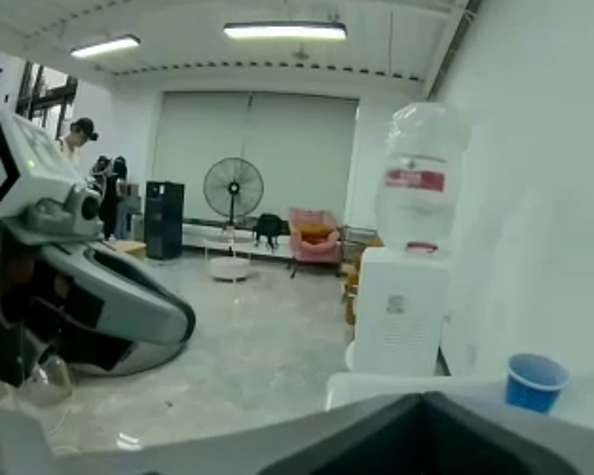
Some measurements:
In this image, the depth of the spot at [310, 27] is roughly 2.44 m.
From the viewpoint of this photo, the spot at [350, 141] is 4.20 m away.
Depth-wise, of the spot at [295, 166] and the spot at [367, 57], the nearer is the spot at [367, 57].
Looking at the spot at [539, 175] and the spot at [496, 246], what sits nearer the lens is the spot at [539, 175].
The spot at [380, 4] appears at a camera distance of 2.06 m.
